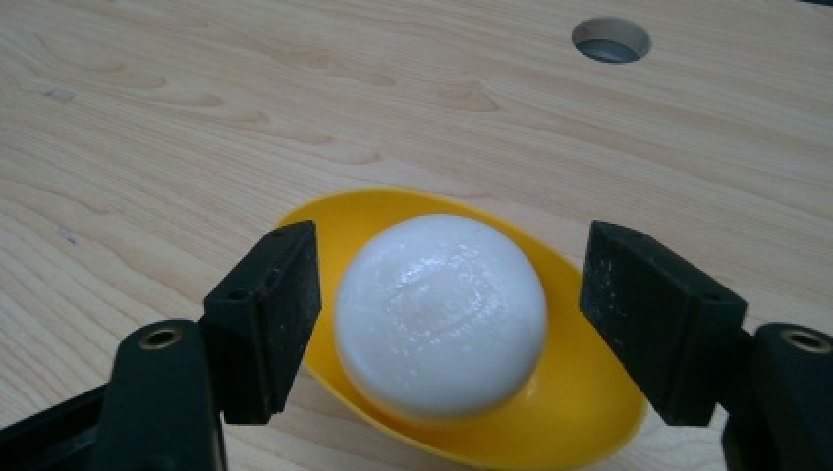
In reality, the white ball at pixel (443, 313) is 6.2 cm wide.
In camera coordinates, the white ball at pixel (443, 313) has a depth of 12.4 cm.
